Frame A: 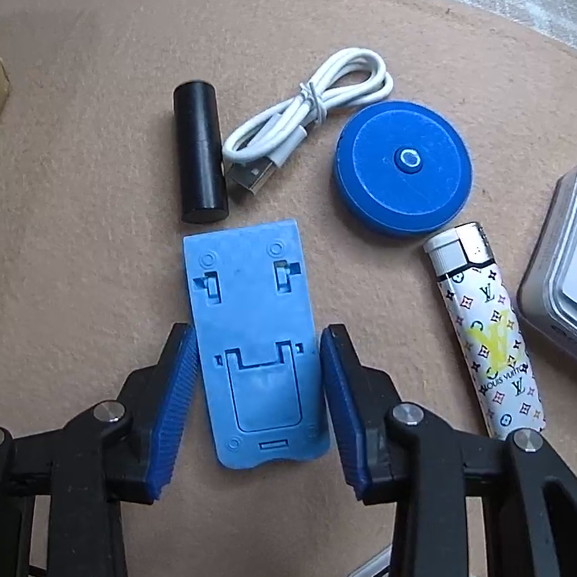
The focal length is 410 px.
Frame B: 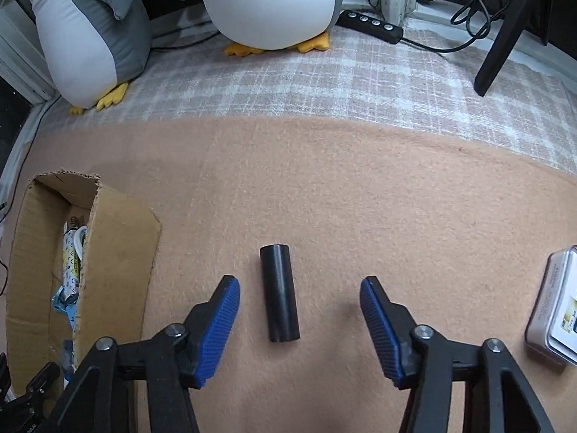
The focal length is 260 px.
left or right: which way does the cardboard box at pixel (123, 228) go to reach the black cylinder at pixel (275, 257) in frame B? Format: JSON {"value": "right"}
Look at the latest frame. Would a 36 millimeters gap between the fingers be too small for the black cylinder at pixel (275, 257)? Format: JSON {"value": false}
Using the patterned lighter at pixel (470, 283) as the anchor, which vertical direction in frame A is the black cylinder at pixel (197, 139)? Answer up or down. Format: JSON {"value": "up"}
